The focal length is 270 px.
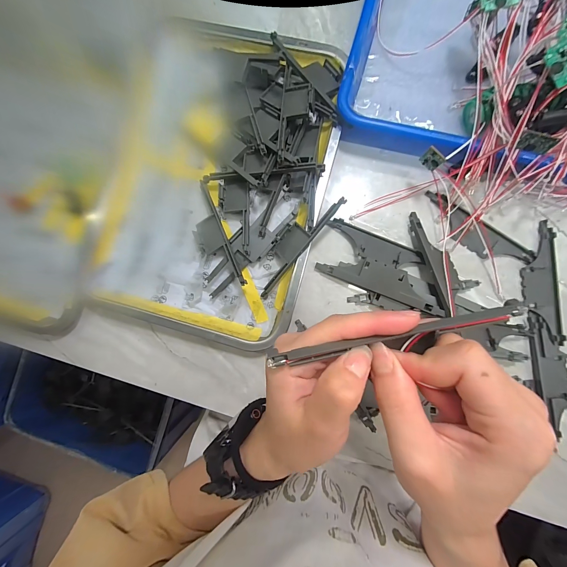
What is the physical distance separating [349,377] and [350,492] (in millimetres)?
192

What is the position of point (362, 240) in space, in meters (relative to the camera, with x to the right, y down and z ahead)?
(0.089, -0.049, 0.303)

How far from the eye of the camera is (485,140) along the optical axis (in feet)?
0.860

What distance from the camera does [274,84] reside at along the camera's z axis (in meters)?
0.311

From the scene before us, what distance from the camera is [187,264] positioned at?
1.065 ft

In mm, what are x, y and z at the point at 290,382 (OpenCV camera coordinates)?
(4, 53, 143)

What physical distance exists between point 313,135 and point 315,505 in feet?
1.172

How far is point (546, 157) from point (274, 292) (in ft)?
0.985

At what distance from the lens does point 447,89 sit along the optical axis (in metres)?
0.292

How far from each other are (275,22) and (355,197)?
0.794ft

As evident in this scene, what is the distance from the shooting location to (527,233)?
29.1 cm

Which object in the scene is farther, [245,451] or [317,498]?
[317,498]

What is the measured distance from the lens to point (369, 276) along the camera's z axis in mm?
289

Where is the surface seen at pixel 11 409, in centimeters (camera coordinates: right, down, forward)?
(-80.0, 37.0, 79.3)

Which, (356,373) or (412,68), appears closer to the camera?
(356,373)

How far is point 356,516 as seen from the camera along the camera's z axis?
0.756 ft

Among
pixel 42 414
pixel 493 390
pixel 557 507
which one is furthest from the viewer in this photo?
pixel 42 414

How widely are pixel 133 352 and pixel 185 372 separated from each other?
7.1cm

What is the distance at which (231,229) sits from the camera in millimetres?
317

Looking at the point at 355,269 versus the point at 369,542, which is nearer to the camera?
the point at 369,542

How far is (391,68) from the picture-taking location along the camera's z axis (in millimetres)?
298

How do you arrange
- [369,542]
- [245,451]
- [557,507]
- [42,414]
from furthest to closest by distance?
1. [42,414]
2. [557,507]
3. [369,542]
4. [245,451]

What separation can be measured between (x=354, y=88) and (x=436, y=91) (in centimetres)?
8.9
